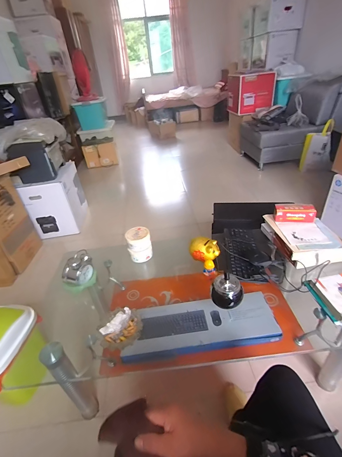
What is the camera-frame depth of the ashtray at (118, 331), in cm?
71.3
